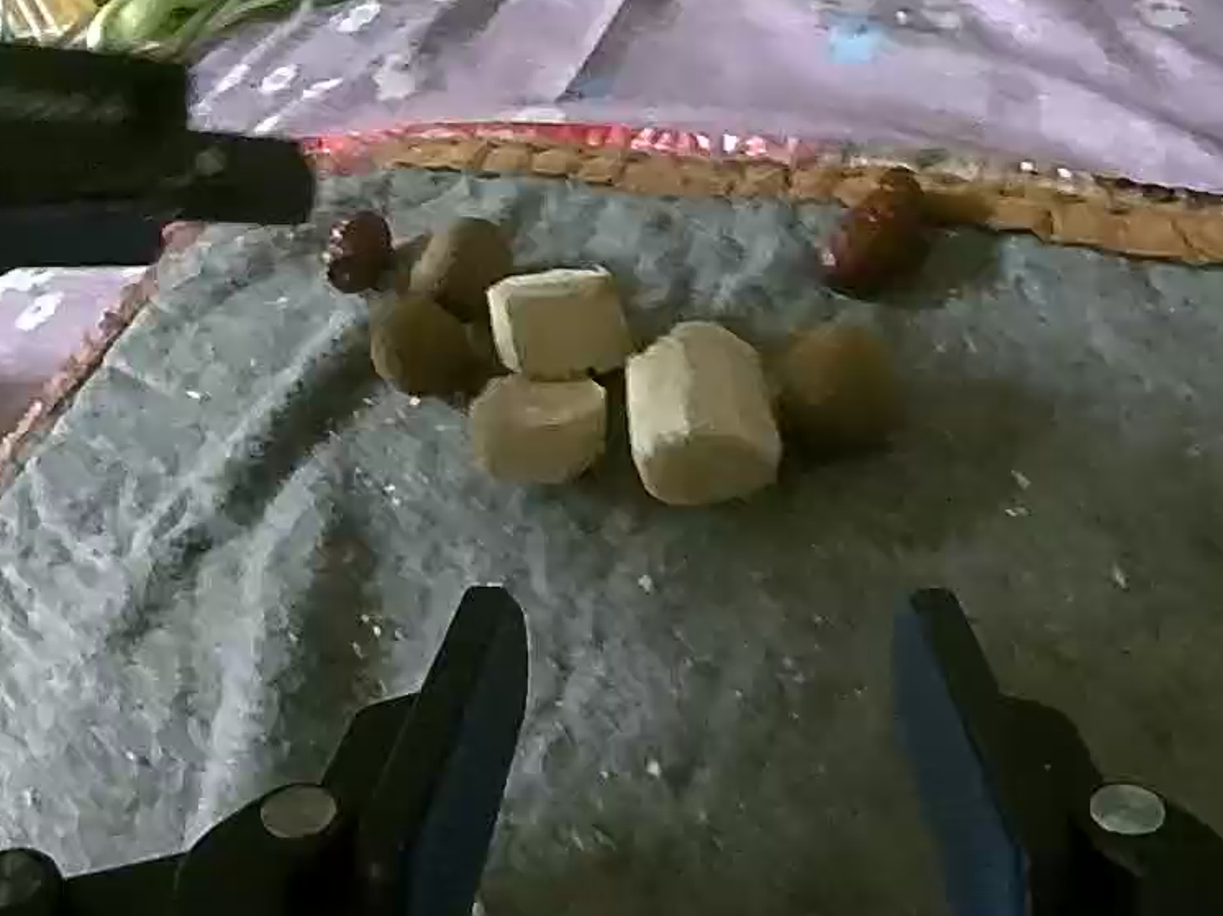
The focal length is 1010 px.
Q1. Need depth of the white chunk at (705, 438) from the camera.
A: 37cm
B: 18cm
A1. B

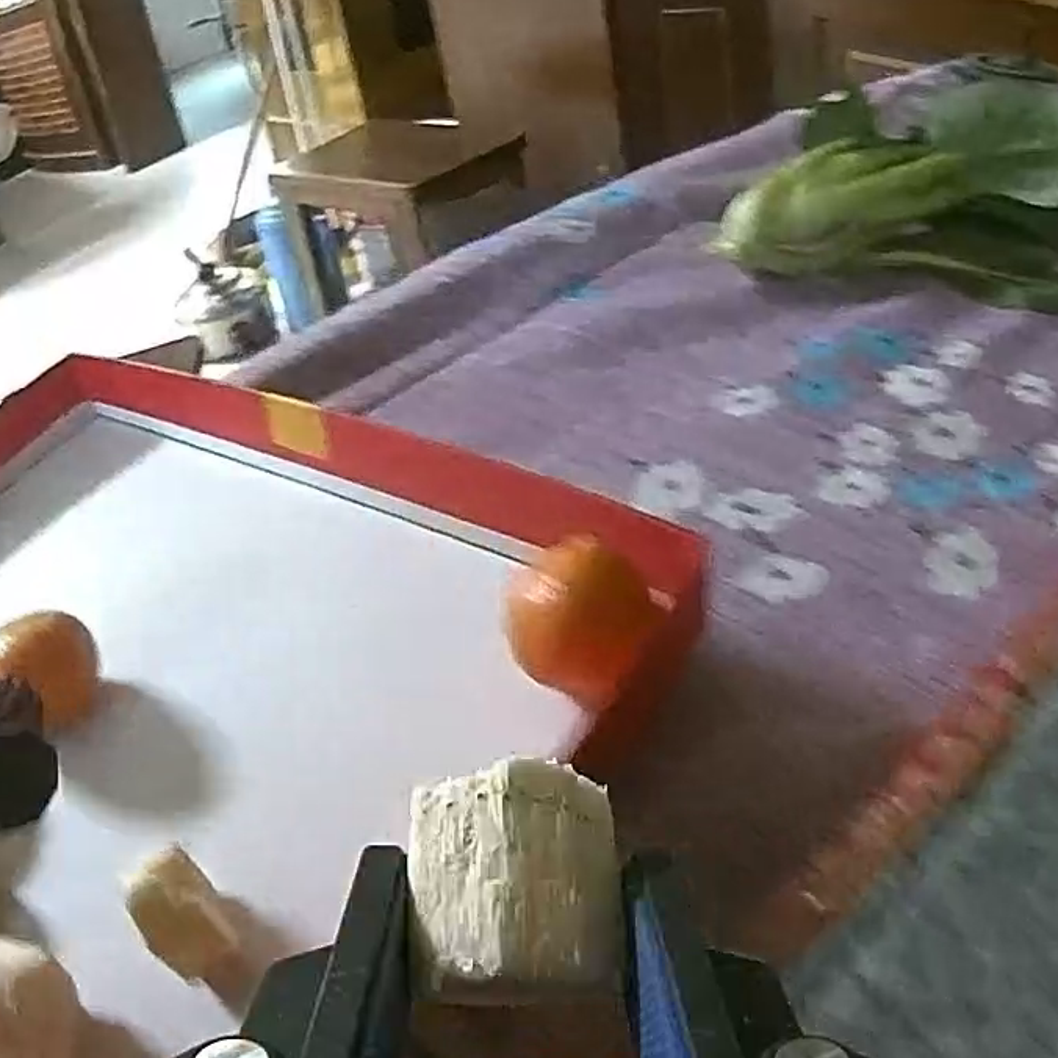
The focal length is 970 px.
Q2. Need depth of the pale sugarcane chunk at (172, 897) from the camera.
A: 10cm
B: 17cm
A2. B

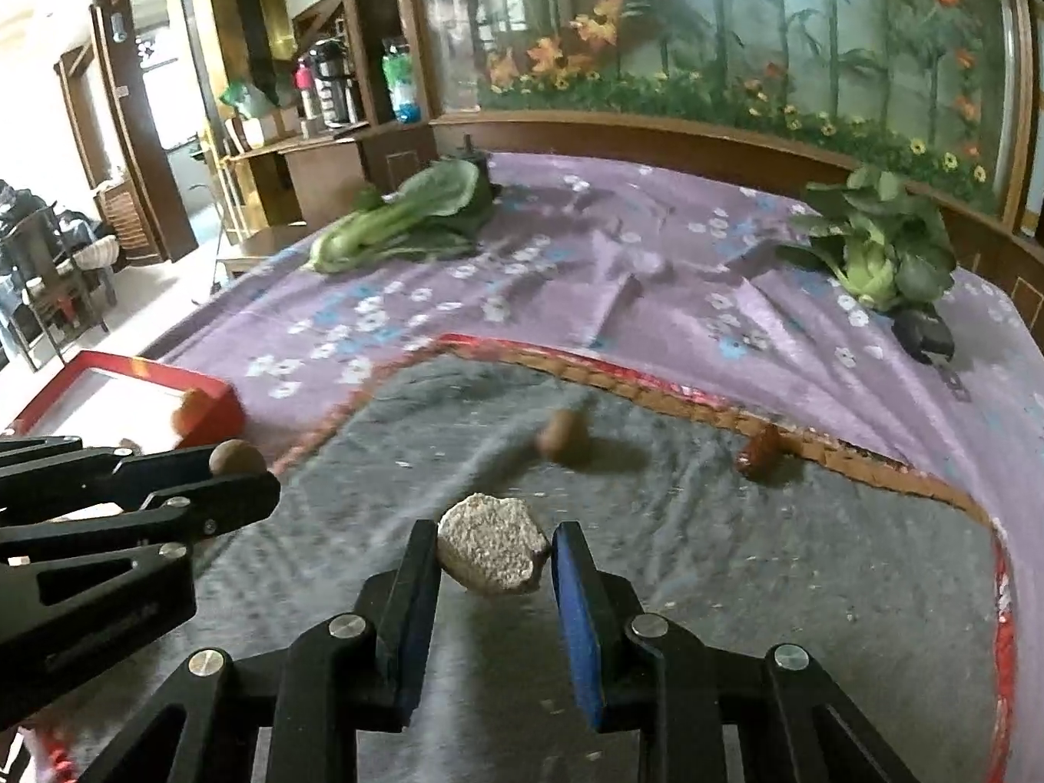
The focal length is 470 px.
Q3. Need depth of the white chunk at (489, 542) from the camera.
A: 11cm
B: 23cm
A3. A

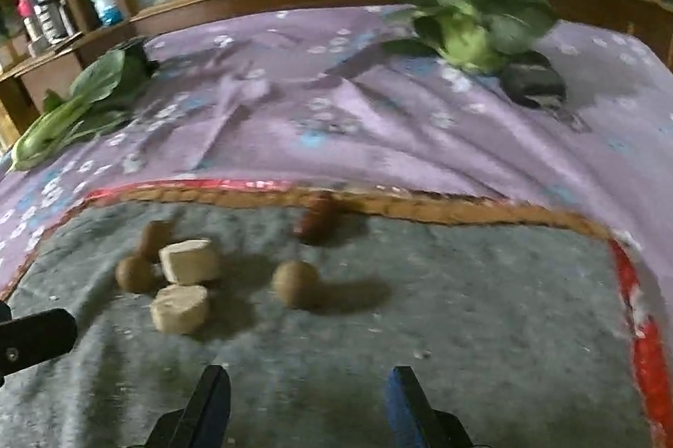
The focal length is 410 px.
Q4. Need depth of the white chunk at (180, 307) from the camera.
A: 168cm
B: 39cm
C: 19cm
D: 81cm
A4. C

